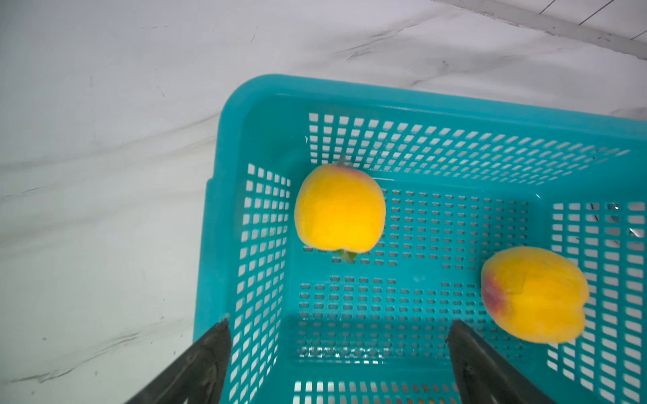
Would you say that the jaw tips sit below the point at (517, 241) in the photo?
yes
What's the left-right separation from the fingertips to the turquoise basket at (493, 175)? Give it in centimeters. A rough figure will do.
16 cm to the right
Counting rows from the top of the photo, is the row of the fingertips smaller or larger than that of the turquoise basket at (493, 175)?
larger
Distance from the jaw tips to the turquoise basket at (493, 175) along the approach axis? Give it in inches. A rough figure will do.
6 in
